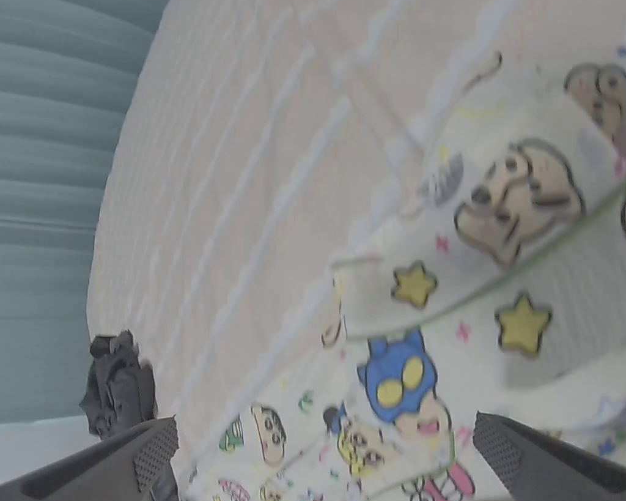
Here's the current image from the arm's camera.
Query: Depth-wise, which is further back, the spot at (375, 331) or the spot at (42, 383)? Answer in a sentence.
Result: The spot at (42, 383) is the farther one.
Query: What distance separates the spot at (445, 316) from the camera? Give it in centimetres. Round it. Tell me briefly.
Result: Looks like 13 cm.
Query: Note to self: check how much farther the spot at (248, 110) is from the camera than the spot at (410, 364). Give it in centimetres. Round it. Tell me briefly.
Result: Just about 18 cm.
